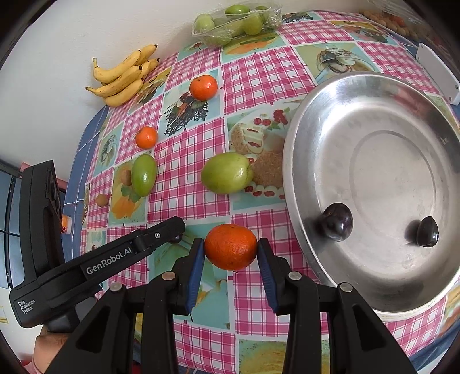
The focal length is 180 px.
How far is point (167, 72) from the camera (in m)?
0.32
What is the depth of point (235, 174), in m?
0.15
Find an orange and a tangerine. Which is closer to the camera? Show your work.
Orange: at (230, 246), depth: about 11.1 cm
Tangerine: at (146, 137), depth: about 23.3 cm
Comparison: 11.1 < 23.3
Closer to the camera: orange
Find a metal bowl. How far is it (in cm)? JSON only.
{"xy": [368, 143], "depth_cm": 12.9}
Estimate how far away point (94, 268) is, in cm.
7.2
